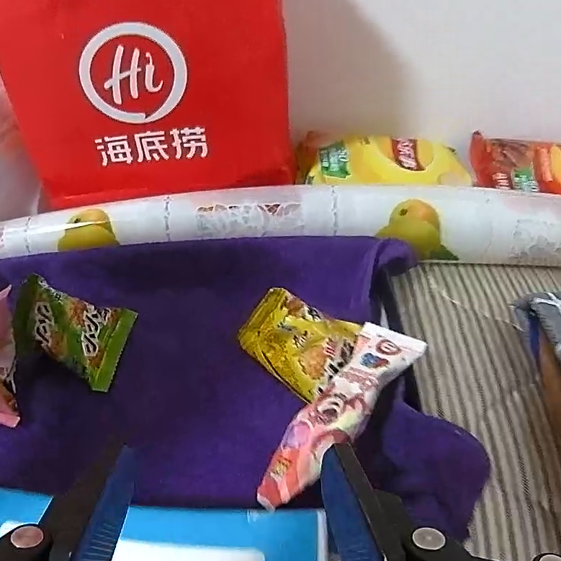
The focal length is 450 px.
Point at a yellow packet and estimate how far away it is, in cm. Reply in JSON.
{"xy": [299, 346], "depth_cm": 23.9}
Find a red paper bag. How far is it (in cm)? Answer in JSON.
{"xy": [147, 58], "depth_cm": 27.3}
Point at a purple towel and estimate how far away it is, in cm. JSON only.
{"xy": [191, 397], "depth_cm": 27.1}
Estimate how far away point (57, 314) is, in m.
0.27
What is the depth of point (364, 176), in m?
0.36
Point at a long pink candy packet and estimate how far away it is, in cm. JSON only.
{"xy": [338, 411], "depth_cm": 21.1}
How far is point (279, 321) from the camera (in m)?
0.24
